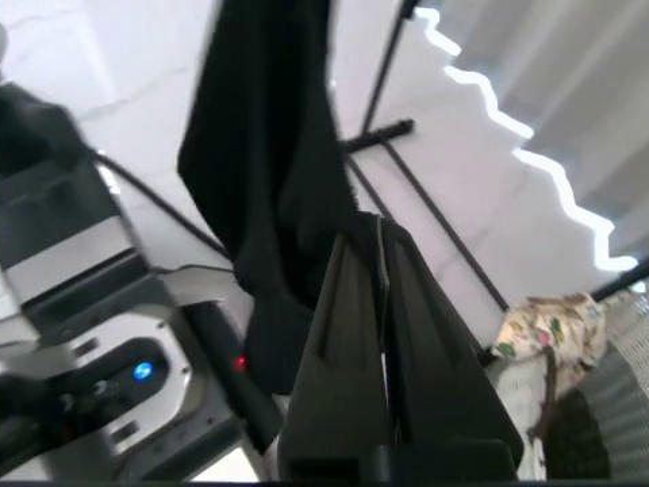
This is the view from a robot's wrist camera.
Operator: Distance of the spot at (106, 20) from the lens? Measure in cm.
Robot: It's about 140.1 centimeters away.
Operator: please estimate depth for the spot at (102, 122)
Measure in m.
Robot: It's 1.241 meters away.
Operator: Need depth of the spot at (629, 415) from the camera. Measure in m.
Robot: Around 0.824 meters.
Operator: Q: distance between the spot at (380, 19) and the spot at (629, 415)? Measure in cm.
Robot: Straight line: 146.1 centimeters.
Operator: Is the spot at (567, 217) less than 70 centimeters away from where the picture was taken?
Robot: no
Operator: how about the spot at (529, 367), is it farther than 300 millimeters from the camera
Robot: yes
